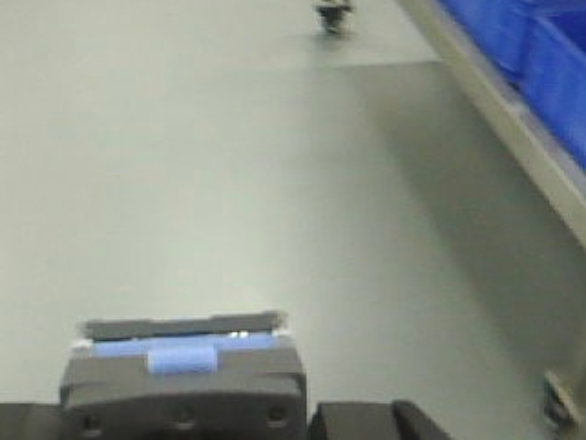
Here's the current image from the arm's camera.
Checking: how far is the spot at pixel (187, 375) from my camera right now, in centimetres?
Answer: Around 11.2 centimetres
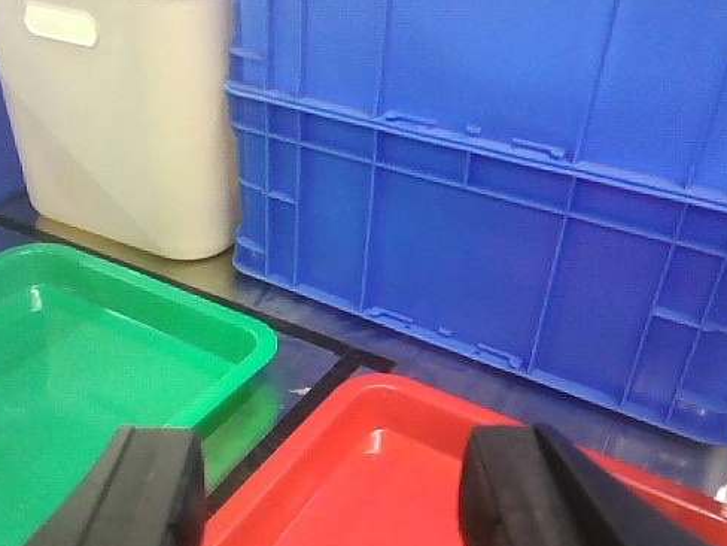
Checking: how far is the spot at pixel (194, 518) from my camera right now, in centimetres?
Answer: Around 10.3 centimetres
